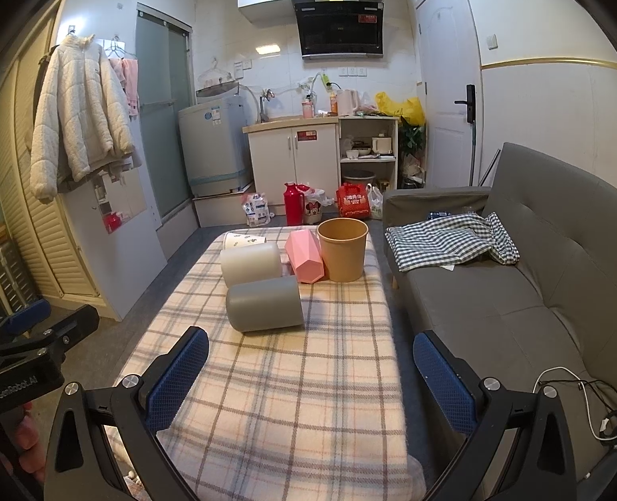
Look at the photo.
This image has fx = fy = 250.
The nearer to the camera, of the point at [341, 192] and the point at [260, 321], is the point at [260, 321].
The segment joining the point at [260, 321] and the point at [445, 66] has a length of 1.98 m.
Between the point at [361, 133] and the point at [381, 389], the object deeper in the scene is the point at [361, 133].
